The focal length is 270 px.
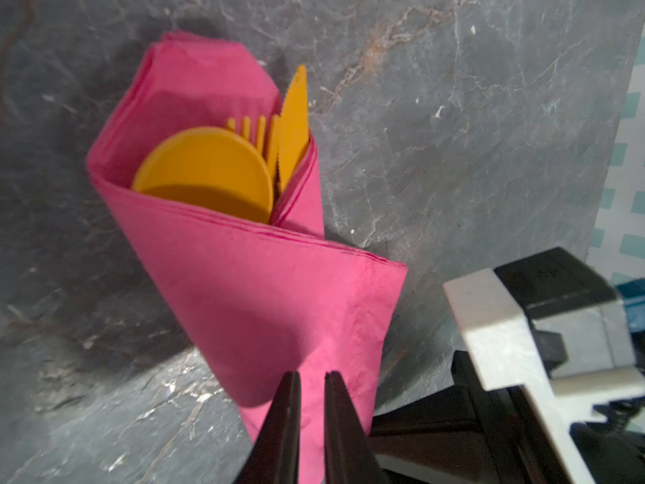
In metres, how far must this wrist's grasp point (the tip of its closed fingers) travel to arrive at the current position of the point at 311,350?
0.013

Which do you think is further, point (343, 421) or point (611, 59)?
point (611, 59)

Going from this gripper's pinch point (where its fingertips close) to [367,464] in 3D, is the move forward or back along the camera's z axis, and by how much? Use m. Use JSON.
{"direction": "back", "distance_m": 0.035}

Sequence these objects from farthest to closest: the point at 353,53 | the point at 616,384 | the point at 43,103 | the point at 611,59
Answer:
the point at 611,59, the point at 353,53, the point at 616,384, the point at 43,103

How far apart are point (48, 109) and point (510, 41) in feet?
0.779

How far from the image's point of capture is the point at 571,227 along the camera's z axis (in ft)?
1.125

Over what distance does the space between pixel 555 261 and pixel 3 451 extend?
0.184 meters

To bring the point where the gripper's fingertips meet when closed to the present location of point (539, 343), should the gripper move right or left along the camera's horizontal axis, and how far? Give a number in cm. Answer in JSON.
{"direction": "right", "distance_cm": 7.2}

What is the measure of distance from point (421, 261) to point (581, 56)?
0.240 meters

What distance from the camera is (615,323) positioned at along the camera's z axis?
8.2cm

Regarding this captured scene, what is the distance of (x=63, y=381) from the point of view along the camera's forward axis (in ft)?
0.271

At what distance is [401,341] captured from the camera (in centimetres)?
18.7

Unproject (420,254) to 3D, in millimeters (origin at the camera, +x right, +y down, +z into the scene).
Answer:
(62, 7, 175)

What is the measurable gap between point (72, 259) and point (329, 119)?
3.96 inches

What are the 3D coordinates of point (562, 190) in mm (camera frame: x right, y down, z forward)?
(251, -51, 294)

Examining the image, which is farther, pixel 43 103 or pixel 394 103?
pixel 394 103

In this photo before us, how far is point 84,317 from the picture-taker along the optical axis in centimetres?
8.1

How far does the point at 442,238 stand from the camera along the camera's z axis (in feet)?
0.607

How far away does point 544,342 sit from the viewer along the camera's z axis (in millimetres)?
88

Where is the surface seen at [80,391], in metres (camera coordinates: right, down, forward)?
(-0.079, 0.045, 0.086)

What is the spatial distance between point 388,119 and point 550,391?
11.8 cm

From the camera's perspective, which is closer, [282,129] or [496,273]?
[282,129]

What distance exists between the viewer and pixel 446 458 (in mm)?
128

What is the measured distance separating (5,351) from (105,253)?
34 mm

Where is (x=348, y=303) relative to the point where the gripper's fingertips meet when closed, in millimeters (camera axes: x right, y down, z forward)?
(16, -23, 25)

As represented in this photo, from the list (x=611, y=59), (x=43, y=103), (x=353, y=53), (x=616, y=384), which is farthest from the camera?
(x=611, y=59)

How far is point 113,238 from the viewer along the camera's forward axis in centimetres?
8.1
